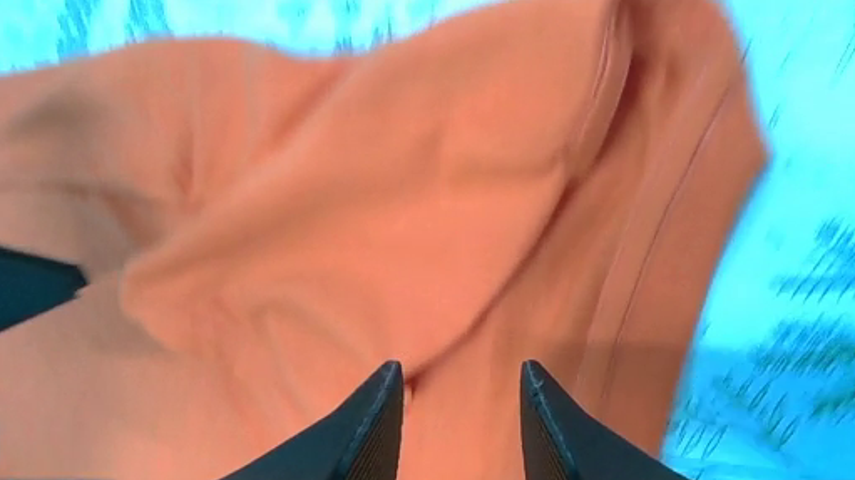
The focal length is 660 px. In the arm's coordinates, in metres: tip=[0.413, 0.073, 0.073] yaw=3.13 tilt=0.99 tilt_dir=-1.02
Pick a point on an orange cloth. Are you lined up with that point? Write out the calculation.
Orange cloth: at (504, 188)
Going straight down, the gripper lands at: (581, 344)
Gap right in the picture ≈ -0.022 m
Gap up in the picture ≈ 0.045 m
Picture right, in the arm's axes = (cos(yaw), sin(yaw)) = (cos(3.13), sin(3.13)) = (-1.000, 0.012)
Picture up, in the arm's axes = (-sin(yaw), cos(yaw)) = (-0.012, -1.000)
Move = gap right × picture right + gap up × picture up = -0.022 × (-1.000, 0.012) + 0.045 × (-0.012, -1.000) = (0.021, -0.045) m
New position = tip + move = (0.413, 0.073) + (0.021, -0.045) = (0.434, 0.028) m
Length of the move = √(0.021² + (-0.045)²) = 0.050 m
Lined up (within 0.02 m)? 0.050 ≥ 0.02, so no
